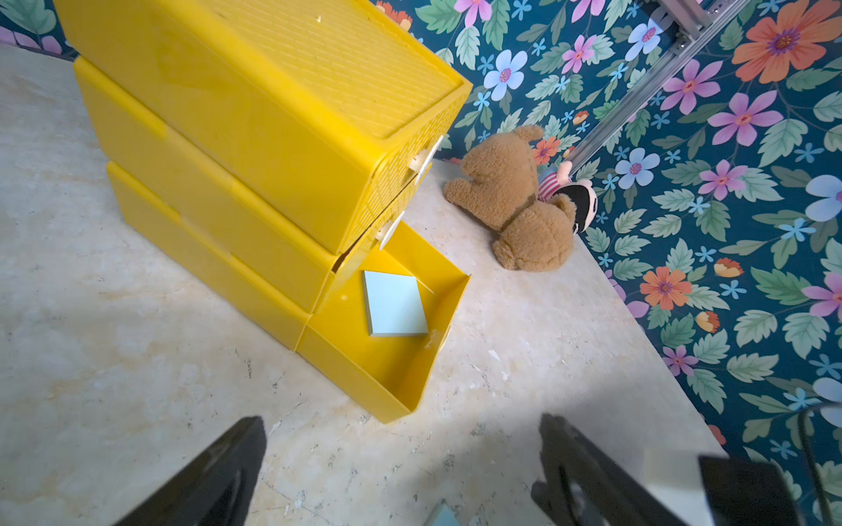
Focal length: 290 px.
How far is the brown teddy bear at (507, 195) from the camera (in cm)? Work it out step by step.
Actual size: about 22.4 cm
Edges: (484, 141), (540, 271)
Size in the image = sqrt((540 - 484)^2 + (271 - 141)^2) = 142 px
Distance from the camera = focal length * actual size / size in the image = 290 * 22.4 / 142 = 45.7 cm
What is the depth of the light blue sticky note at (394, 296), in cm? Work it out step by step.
Actual size: about 7.7 cm
Edges: (392, 274), (399, 335)
Size in the image = sqrt((399 - 392)^2 + (335 - 274)^2) = 61 px
Distance from the camera = focal length * actual size / size in the image = 290 * 7.7 / 61 = 36.6 cm
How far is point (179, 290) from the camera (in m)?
0.276
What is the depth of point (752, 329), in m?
0.558
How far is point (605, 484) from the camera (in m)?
0.066
